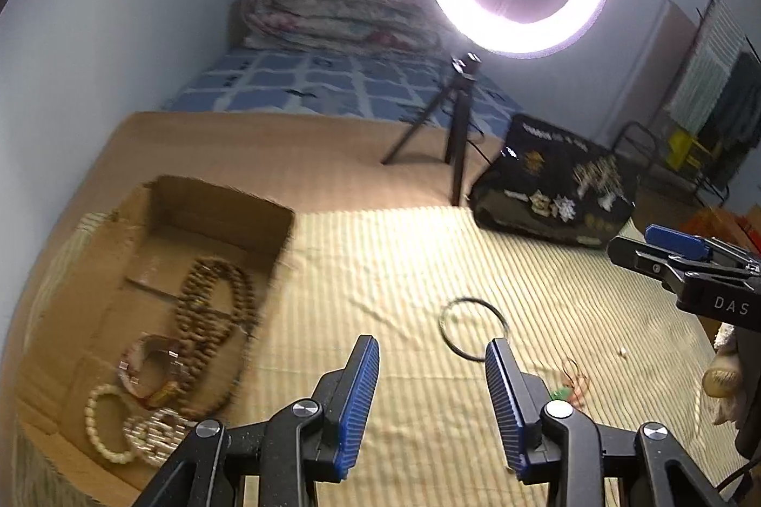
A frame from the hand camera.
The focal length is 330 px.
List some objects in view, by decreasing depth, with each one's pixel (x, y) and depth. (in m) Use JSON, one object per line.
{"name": "blue checkered bedsheet", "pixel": [243, 80], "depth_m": 0.624}
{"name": "black bag", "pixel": [546, 181], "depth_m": 0.396}
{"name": "black tripod", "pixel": [462, 82], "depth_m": 0.377}
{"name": "brown bead necklace", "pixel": [202, 330], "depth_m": 0.208}

